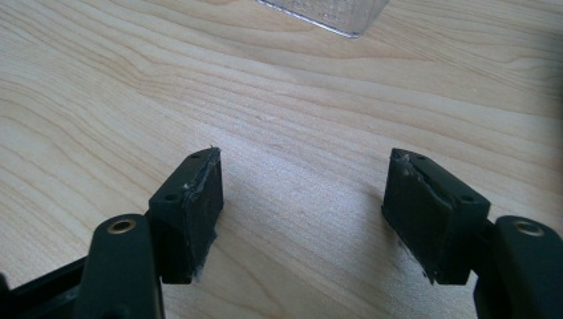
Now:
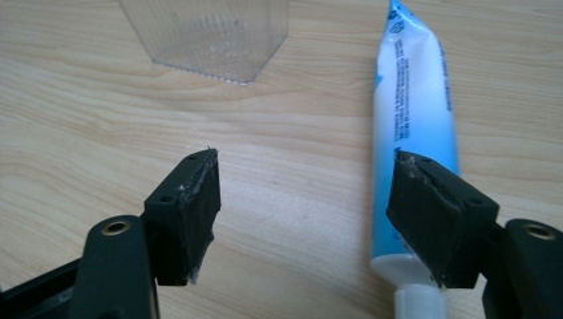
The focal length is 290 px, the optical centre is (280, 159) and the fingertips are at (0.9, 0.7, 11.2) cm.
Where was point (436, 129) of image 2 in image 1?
out of view
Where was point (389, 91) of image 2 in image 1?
out of view
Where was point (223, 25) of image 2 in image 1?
out of view
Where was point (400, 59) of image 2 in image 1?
out of view
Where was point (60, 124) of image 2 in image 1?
[78, 51]
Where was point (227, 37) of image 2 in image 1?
out of view
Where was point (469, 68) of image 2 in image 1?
out of view
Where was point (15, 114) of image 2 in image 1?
[15, 27]
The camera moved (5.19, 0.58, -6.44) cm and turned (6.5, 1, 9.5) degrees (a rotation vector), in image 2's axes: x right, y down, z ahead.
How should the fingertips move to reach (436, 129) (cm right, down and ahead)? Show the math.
Match in image 1: out of view, so can't triangulate
Depth by eye ≈ 13.5 cm
Right of the camera = (x − centre x) × depth / focal length = (436 − 280) × 13.5 / 290 = 7.3 cm
Down from the camera = (y − centre y) × depth / focal length = (129 − 159) × 13.5 / 290 = -1.4 cm
From the fingertips = (right, down, depth) − fingertips = (7.3, -1.4, 13.5) − (0.9, 0.7, 11.2) = (6.4, -2.1, 2.3) cm
Between the fingers? no
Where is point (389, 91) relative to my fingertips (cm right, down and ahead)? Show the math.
Match in image 1: out of view, so can't triangulate
Depth by eye ≈ 16.7 cm
Right of the camera = (x − centre x) × depth / focal length = (389 − 280) × 16.7 / 290 = 6.3 cm
Down from the camera = (y − centre y) × depth / focal length = (91 − 159) × 16.7 / 290 = -3.9 cm
From the fingertips = (right, down, depth) − fingertips = (6.3, -3.9, 16.7) − (0.9, 0.7, 11.2) = (5.4, -4.6, 5.5) cm
Between the fingers? no
